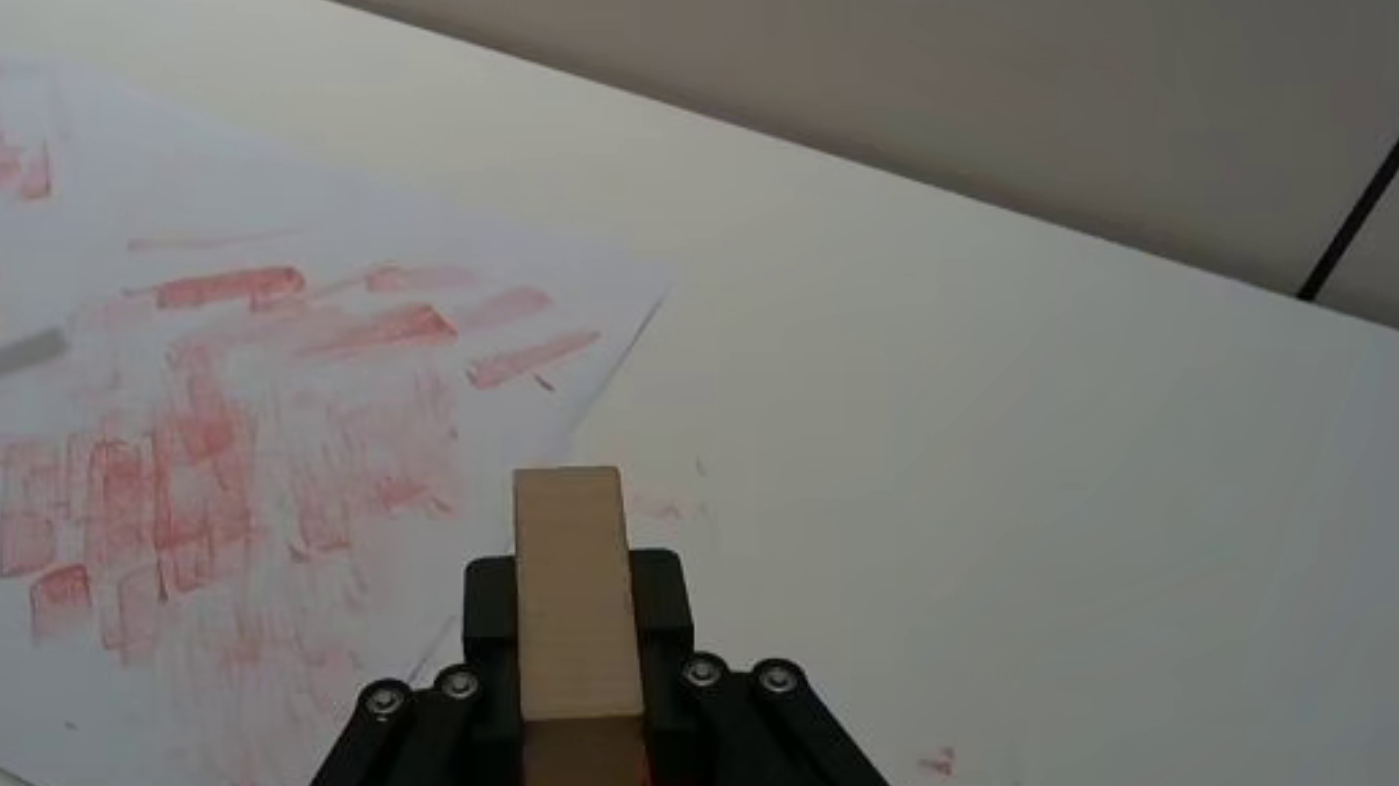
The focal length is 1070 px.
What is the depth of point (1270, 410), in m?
0.29
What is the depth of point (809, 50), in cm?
37.8
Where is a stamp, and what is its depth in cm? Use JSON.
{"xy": [576, 632], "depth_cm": 15.1}
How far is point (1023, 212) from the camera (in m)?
0.38
